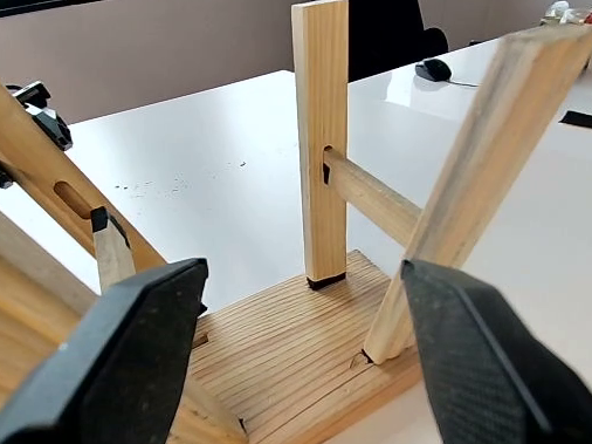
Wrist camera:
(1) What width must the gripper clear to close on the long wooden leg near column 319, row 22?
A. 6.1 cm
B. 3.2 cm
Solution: B
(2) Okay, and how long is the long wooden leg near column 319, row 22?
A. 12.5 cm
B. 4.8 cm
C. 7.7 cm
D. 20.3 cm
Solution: D
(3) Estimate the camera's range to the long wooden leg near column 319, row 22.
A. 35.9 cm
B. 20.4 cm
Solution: B
